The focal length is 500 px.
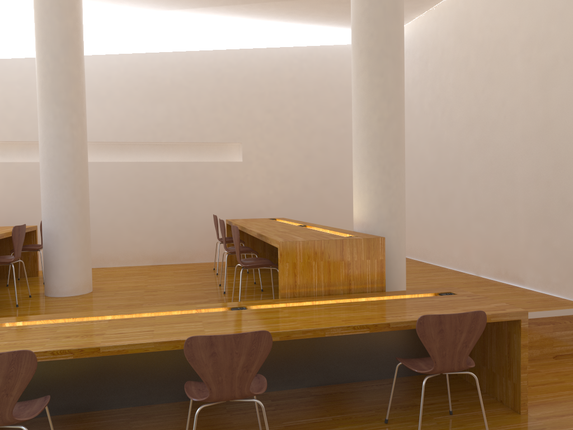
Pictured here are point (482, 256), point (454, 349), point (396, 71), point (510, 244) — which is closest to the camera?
point (454, 349)

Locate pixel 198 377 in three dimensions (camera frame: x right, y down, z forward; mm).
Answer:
(-560, 1033, 3153)

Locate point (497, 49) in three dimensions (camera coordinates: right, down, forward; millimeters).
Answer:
(2112, -1654, 4962)

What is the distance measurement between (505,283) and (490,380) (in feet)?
6.72

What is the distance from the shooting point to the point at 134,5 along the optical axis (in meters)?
6.01

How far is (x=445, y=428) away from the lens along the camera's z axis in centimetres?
272

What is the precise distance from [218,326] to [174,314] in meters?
0.49

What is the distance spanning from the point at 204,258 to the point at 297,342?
3.73m

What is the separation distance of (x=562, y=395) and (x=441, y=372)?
119 centimetres

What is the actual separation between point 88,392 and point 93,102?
14.6 ft

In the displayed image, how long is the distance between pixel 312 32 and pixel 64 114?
3896mm

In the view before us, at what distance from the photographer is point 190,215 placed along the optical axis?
6.75 meters

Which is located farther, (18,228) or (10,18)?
(10,18)

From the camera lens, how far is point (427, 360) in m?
2.72

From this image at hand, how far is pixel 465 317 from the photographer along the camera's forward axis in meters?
2.47

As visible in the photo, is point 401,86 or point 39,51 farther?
point 39,51

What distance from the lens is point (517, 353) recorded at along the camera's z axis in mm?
2875

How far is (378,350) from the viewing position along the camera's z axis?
343 cm

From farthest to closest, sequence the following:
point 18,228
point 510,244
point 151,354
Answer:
point 510,244 → point 18,228 → point 151,354

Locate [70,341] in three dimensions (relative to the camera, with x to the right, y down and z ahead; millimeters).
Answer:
(-1044, 612, 2396)

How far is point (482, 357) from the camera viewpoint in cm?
320

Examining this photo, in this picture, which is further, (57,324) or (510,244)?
(510,244)

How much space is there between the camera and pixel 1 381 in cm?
197
